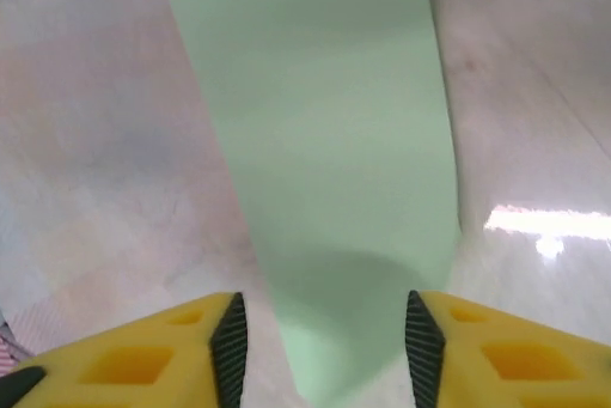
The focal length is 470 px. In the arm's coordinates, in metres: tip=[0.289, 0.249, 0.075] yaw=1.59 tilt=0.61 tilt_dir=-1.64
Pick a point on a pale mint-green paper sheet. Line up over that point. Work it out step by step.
Pale mint-green paper sheet: pixel (309, 37)
Where the gripper would land: (449, 180)
Error right in the image ≈ -0.051 m
Error up in the image ≈ 0.039 m
Image right, in the arm's axes = (cos(yaw), sin(yaw)) = (cos(1.59), sin(1.59)) = (-0.019, 1.000)
Image up, in the arm's axes = (-sin(yaw), cos(yaw)) = (-1.000, -0.019)
Move = error right × image right + error up × image up = -0.051 × (-0.019, 1.000) + 0.039 × (-1.000, -0.019) = (-0.038, -0.052) m
New position = tip + move = (0.289, 0.249) + (-0.038, -0.052) = (0.251, 0.197) m
Distance to move = √((-0.038)² + (-0.052)²) = 0.064 m
Lined up before moving (within 0.02 m)? 0.064 ≥ 0.02, so no
